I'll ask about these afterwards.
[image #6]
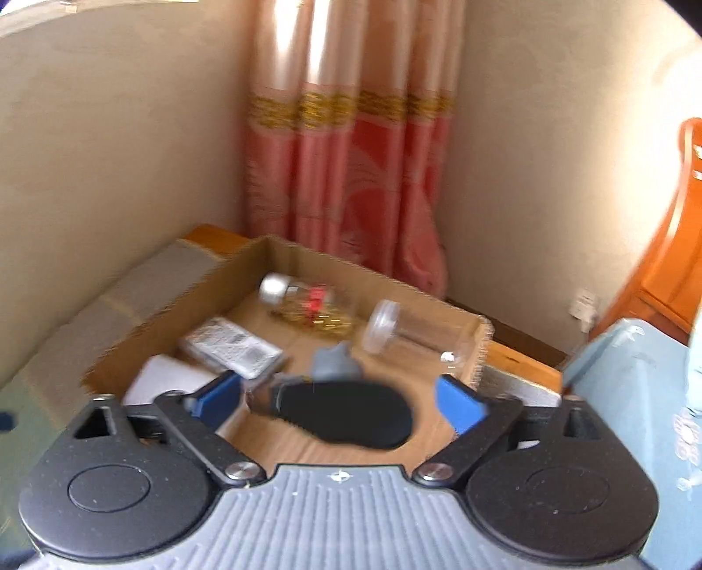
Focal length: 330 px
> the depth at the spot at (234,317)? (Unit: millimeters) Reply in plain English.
About 328 millimeters.
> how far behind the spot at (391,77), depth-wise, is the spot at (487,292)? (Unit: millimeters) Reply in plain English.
Approximately 590 millimeters.
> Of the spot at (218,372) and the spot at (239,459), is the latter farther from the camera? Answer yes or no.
No.
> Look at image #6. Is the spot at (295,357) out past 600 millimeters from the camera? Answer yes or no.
No.
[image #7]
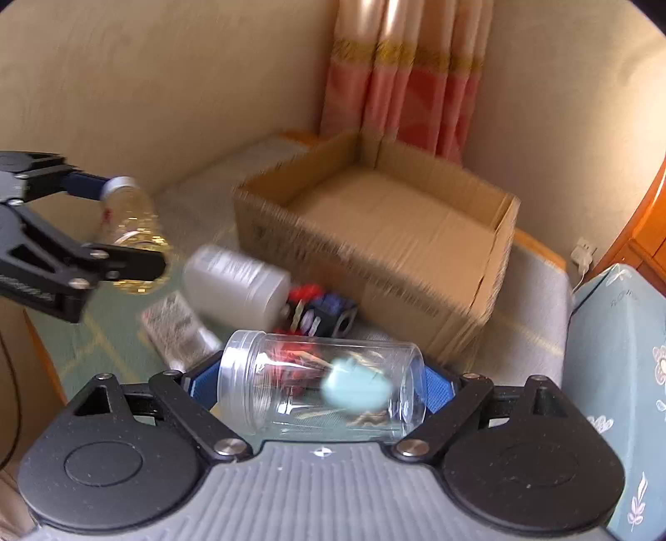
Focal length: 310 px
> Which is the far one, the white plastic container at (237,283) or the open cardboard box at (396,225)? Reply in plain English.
The farther one is the open cardboard box.
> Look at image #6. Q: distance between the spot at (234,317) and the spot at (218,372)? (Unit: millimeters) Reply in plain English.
Just about 75 millimeters.
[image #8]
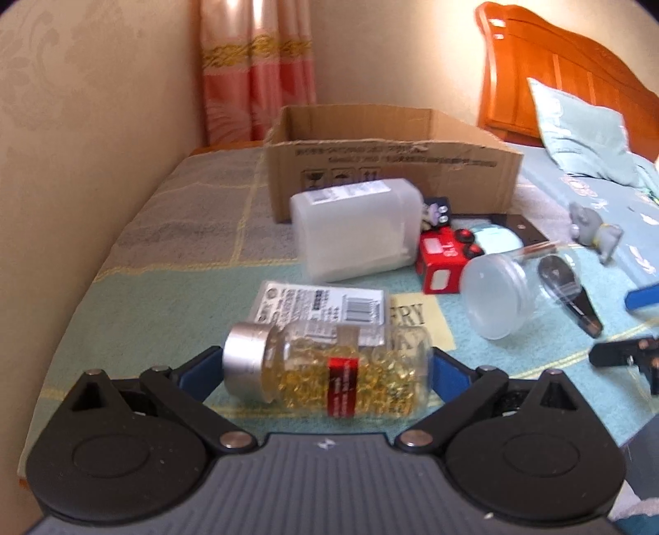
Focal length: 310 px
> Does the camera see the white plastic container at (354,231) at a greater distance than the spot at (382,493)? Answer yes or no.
Yes.
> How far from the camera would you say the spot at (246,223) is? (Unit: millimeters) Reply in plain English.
Roughly 278 millimeters.
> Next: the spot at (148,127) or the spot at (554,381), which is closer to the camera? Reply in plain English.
Should be the spot at (554,381).
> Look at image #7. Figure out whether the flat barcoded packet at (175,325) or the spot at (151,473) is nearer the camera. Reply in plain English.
Should be the spot at (151,473).
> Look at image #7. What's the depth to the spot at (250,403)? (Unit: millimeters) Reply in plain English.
Somewhere near 102 millimeters.
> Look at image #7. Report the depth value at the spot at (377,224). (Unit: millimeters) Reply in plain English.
That's 361 millimeters.
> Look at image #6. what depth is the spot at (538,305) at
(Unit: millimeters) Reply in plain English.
It's roughly 973 millimeters from the lens.
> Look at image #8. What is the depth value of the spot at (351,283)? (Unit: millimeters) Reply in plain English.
Its depth is about 218 millimeters.
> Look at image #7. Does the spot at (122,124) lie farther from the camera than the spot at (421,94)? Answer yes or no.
No.
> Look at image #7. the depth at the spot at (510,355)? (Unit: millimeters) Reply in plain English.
Estimated at 275 millimeters.
